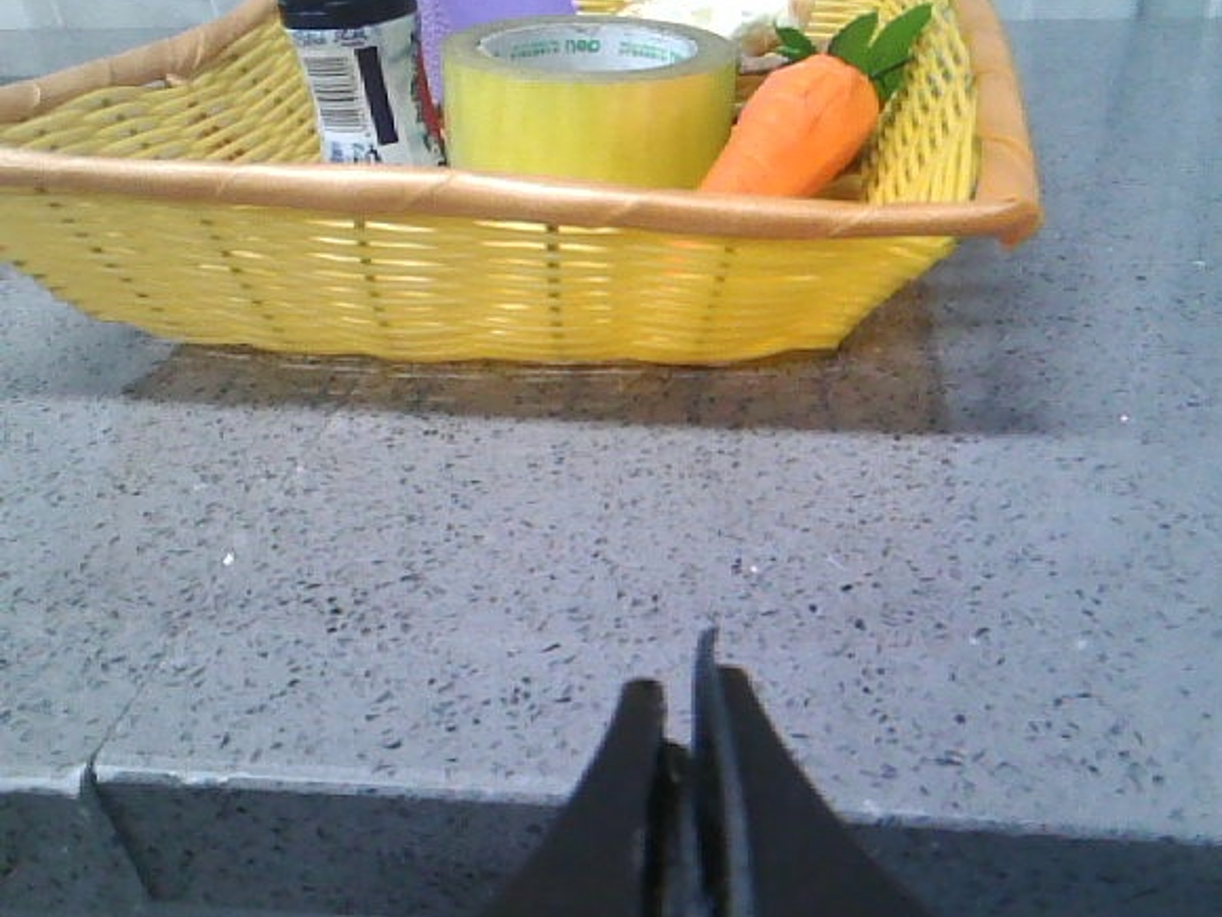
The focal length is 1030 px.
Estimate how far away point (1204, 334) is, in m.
0.310
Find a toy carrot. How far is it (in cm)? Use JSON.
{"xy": [807, 121], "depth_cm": 33.7}
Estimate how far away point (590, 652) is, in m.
0.204
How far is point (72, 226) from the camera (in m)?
0.260
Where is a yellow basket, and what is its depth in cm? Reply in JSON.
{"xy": [171, 201], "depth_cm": 24.5}
